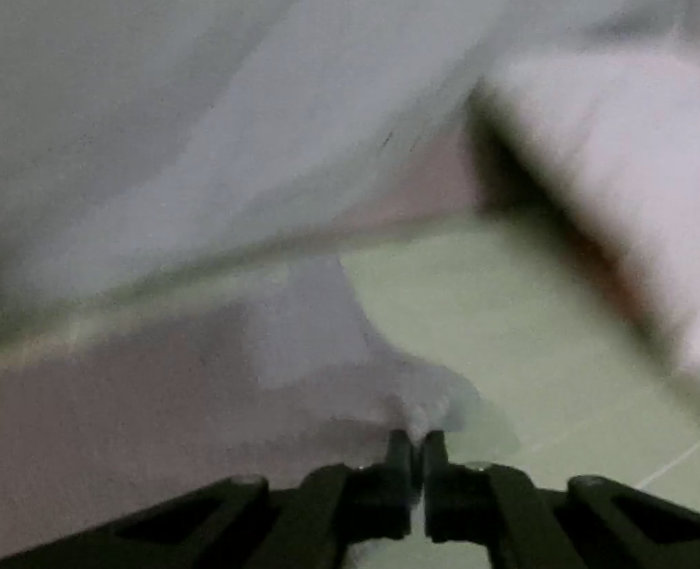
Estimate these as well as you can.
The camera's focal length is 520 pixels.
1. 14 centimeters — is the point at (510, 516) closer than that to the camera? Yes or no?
yes
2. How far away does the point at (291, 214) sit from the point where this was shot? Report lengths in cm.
34.3 centimeters, roughly.
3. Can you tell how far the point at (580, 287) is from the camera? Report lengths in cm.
It's roughly 32.4 centimeters from the lens.
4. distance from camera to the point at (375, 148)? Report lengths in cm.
About 33.1 centimeters from the camera.
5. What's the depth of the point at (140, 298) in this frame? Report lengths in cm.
About 31.2 centimeters.
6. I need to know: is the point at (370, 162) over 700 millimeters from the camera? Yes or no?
no
